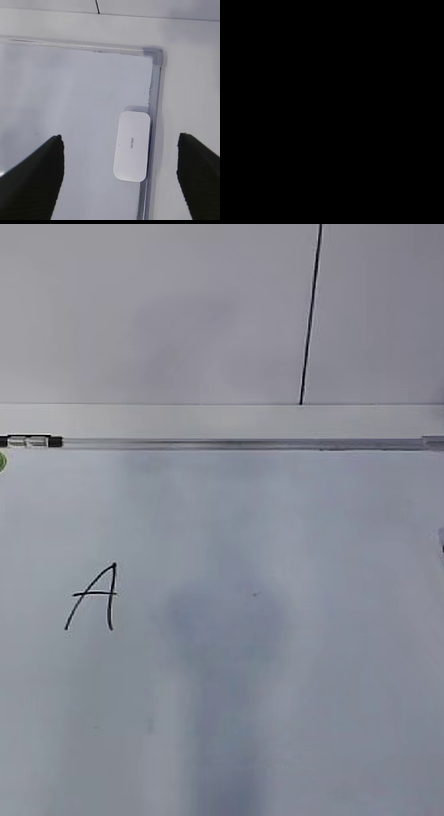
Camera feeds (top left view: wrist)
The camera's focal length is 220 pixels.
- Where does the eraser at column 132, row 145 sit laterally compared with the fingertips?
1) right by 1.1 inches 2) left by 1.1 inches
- 1) right by 1.1 inches
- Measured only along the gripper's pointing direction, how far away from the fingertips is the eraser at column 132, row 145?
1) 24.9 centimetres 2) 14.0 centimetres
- 1) 24.9 centimetres
